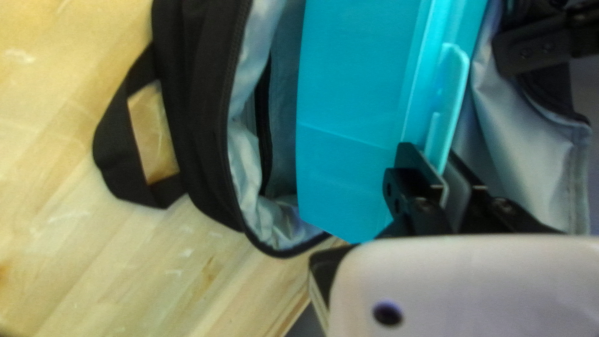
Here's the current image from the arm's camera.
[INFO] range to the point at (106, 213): 24.0 centimetres
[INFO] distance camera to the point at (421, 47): 13.9 centimetres
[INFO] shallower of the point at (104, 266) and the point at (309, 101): The point at (309, 101)
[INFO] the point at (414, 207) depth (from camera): 11.3 centimetres
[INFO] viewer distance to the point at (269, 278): 44.2 centimetres
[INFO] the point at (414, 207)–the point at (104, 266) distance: 25.1 centimetres
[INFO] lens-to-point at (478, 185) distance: 11.9 centimetres
